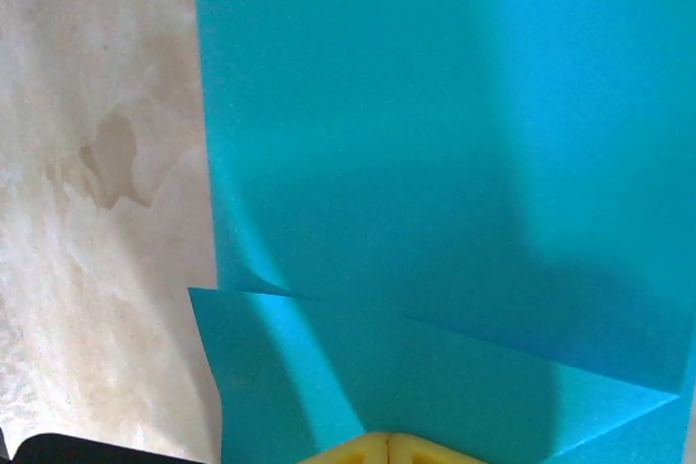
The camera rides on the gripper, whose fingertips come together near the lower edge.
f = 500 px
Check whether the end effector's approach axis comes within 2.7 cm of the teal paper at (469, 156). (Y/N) N
